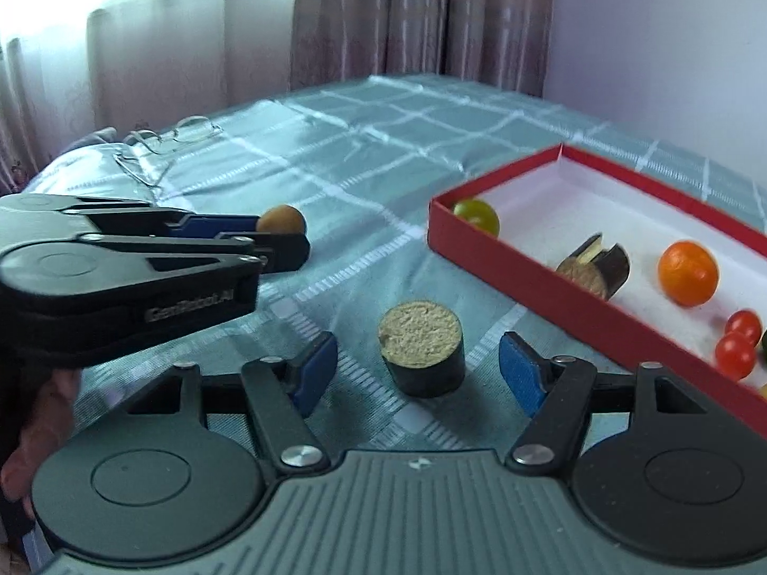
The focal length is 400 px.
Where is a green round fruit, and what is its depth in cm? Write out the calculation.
Position in the image: (477, 216)
Endpoints: (458, 202), (499, 225)
Size in the image = √((499 - 458)² + (225 - 202)²) = 47 px
Actual size ≈ 2.8 cm
Depth = focal length · actual size / size in the image = 400 · 2.8 / 47 = 23.8 cm
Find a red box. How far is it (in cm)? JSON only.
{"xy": [592, 316], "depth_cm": 17.7}
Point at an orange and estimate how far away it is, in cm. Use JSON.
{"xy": [687, 271], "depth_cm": 20.2}
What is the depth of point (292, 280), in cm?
21.8
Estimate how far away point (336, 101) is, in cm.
53.5
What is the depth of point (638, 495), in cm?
4.2
